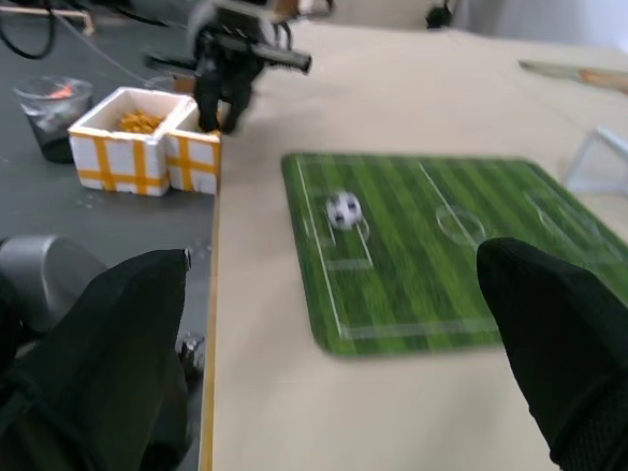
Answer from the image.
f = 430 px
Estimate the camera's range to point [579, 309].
Approx. 0.067 m.
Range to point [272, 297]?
Approx. 0.225 m.
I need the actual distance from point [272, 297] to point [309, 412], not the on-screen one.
Approx. 0.067 m.
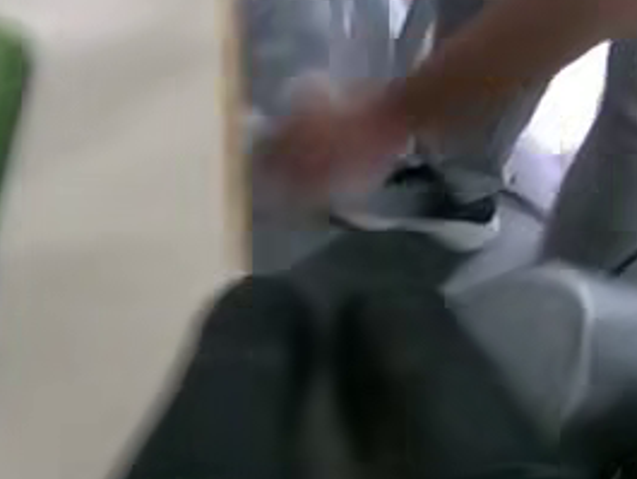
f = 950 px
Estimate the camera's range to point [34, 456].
Approx. 0.140 m.
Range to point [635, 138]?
Approx. 0.877 m.
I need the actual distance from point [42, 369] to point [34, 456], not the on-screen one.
Approx. 0.017 m.
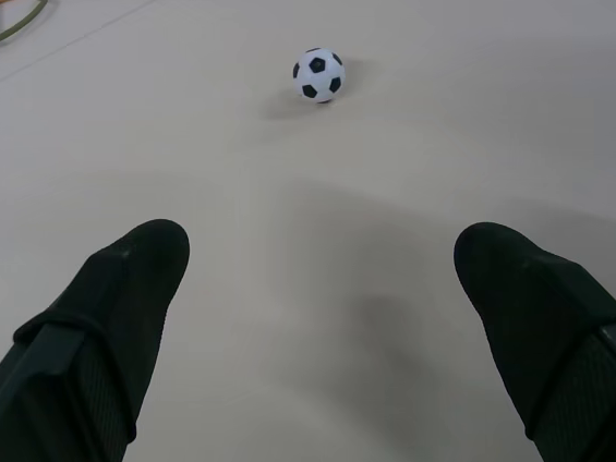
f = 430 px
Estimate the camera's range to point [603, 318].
Approx. 0.064 m.
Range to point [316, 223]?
Approx. 0.151 m.
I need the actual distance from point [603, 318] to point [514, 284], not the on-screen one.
Approx. 0.018 m.
